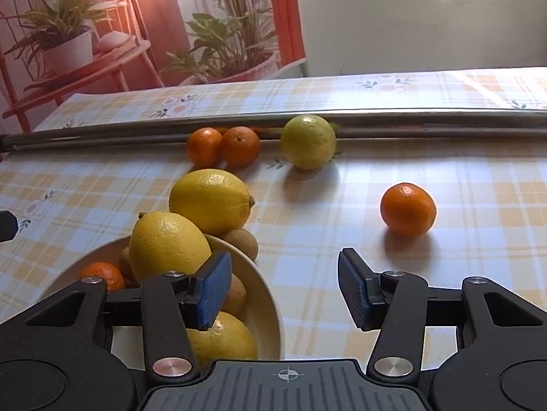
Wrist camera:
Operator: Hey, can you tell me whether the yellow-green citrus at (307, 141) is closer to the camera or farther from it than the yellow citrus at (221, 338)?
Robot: Farther
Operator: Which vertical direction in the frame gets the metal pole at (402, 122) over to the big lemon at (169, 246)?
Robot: Down
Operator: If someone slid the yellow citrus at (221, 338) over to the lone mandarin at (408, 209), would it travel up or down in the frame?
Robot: Up
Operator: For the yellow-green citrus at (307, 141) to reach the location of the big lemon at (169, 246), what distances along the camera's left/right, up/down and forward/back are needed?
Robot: Left: 9.0 cm, down: 7.0 cm, back: 9.5 cm
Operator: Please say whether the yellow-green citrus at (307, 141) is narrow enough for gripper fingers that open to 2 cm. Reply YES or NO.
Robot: NO
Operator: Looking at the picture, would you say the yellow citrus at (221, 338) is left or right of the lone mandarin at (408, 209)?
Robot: Left
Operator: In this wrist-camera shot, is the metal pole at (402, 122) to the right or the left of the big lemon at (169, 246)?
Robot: Right
